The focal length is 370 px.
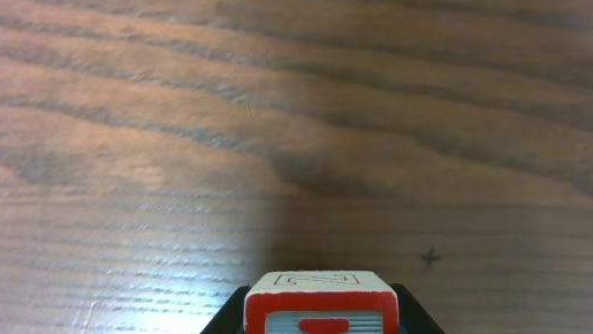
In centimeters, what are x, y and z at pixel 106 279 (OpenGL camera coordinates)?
(-5.7, -3.4, -11.5)

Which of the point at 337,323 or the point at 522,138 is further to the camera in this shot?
the point at 522,138

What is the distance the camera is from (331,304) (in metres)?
0.07

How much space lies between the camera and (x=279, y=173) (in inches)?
4.53

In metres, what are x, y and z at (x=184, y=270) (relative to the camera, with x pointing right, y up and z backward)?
(-0.034, -0.031, -0.114)

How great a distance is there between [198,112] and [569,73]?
0.383 ft

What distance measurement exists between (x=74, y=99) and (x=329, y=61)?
81 mm

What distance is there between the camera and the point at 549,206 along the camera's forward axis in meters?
0.11

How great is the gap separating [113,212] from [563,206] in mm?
138

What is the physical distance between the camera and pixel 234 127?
0.12 metres

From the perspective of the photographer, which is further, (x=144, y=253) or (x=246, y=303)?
(x=144, y=253)

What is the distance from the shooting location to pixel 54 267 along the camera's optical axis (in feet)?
0.38

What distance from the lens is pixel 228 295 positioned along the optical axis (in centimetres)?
11.2

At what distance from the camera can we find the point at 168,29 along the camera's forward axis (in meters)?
0.12

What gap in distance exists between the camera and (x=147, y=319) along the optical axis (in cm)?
11.3

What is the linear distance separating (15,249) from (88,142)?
0.04 metres

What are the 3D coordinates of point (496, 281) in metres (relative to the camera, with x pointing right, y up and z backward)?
(0.061, -0.035, -0.108)

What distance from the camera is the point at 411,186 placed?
0.11 meters

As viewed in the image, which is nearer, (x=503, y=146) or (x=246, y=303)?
(x=246, y=303)

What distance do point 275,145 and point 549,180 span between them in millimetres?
85

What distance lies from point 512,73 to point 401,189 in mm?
51
